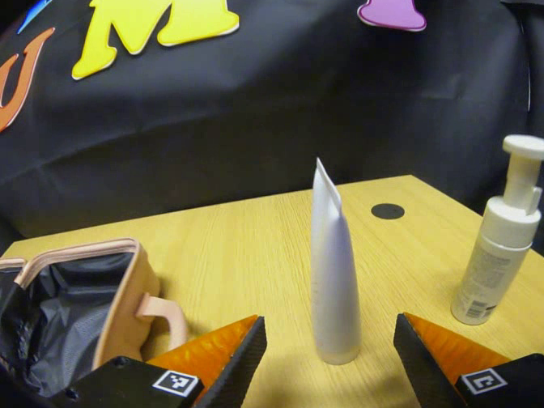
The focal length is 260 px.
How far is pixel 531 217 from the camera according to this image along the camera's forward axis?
0.339 feet

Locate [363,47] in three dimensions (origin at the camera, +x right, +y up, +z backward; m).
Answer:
(0.148, 0.341, -0.385)

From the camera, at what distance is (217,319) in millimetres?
227

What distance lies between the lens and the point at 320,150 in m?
0.47

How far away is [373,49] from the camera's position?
15.22 inches

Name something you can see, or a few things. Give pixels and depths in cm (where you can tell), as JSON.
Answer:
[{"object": "white pump bottle", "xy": [503, 238], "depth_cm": 11.9}, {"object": "small dark disc", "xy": [388, 211], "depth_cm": 37.2}, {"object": "white tube", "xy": [333, 274]}]

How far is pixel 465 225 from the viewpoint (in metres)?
0.30

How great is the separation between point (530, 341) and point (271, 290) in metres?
0.27

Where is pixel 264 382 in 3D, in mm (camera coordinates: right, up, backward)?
(-16, -153, -155)

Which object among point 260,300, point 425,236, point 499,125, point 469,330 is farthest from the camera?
point 499,125

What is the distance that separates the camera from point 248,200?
1.597ft

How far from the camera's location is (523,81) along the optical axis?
0.38 metres

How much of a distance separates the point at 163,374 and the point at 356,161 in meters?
0.49

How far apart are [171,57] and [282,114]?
9.83 inches

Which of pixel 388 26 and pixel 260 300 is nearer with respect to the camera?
pixel 260 300

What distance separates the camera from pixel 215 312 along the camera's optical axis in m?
0.24

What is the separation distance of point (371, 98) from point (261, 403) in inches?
20.82
